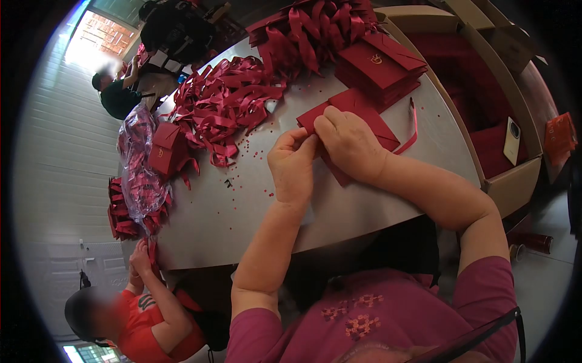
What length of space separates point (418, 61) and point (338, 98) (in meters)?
0.201

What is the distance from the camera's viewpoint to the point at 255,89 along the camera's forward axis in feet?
1.290

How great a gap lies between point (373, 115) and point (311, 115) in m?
0.114

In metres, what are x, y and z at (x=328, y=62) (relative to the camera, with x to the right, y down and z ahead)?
(0.069, -0.296, 0.347)

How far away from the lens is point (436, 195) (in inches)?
8.74

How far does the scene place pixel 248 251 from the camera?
0.972 feet

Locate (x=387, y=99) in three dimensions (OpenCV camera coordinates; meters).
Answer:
(0.168, -0.176, 0.291)

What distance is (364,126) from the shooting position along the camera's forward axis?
24.5cm

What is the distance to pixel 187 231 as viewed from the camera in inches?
17.87

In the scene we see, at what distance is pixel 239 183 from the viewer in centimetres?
40.3

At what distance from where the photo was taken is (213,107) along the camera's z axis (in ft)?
1.443

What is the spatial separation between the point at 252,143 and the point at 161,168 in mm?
296

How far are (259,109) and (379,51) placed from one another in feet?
0.964

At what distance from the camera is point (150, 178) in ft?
1.535

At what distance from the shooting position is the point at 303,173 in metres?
0.257

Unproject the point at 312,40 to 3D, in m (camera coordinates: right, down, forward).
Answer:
(0.030, -0.334, 0.309)

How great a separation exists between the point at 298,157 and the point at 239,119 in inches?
9.30

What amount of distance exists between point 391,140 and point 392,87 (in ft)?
0.341
